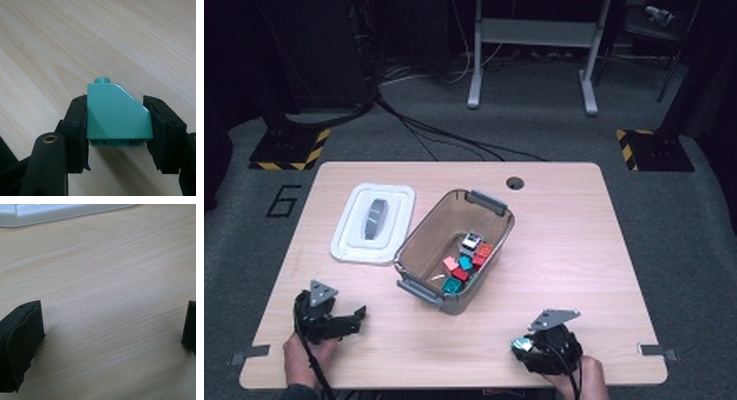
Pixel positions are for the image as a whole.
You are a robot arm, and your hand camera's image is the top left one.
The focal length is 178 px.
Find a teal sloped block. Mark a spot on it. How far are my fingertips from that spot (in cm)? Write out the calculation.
Where the fingertips would meet: at (114, 111), depth ~ 11.2 cm
Teal sloped block: at (113, 114), depth ~ 8.8 cm
Ahead = object depth - fingertip depth = 8.8 - 11.2 = -2.4 cm
Right of the fingertips ~ -0.2 cm
Down from the fingertips ~ 0.0 cm
Straight-line distance = sqrt(ahead**2 + right**2 + down**2) = sqrt((-2.4)**2 + (-0.2)**2 + 0.0**2) = 2.4 cm
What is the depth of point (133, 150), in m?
0.117
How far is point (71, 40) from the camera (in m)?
0.150
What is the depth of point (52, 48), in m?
0.150
